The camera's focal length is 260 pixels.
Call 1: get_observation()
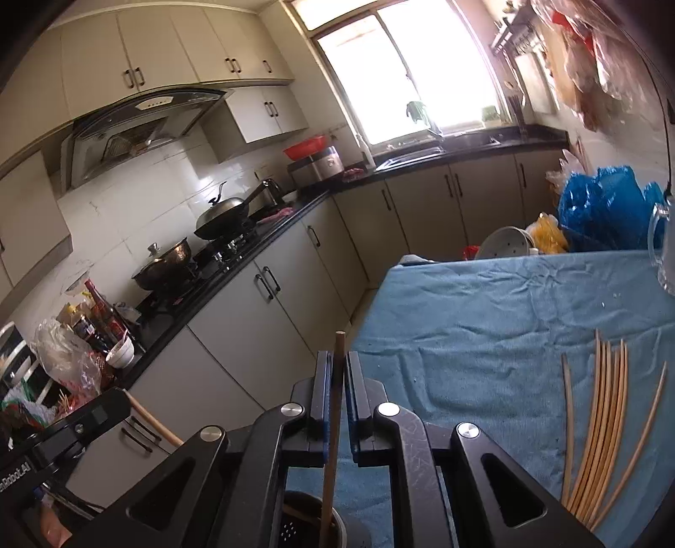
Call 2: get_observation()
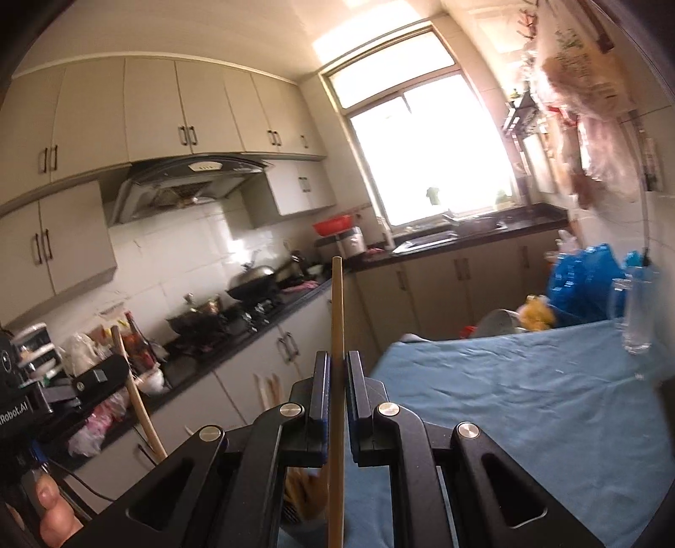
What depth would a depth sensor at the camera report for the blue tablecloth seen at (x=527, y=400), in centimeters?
30.9 centimetres
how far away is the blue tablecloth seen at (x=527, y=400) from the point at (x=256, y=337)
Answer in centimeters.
98.6 centimetres
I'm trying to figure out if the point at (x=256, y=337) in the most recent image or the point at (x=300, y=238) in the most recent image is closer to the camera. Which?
the point at (x=256, y=337) in the most recent image
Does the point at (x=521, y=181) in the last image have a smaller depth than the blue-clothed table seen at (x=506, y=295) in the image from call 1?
no
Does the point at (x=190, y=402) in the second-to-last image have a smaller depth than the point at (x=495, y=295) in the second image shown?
yes
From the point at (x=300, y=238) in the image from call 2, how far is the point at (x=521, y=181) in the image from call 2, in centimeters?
181.2 centimetres
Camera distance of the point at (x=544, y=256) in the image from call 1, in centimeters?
36.1 centimetres
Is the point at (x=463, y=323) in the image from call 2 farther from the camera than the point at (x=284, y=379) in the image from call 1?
yes
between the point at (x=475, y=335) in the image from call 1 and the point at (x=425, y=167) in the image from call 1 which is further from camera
the point at (x=425, y=167) in the image from call 1
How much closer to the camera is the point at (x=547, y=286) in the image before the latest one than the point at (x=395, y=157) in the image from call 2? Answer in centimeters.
156.9 centimetres
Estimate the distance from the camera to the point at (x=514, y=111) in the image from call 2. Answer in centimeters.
82.1 centimetres
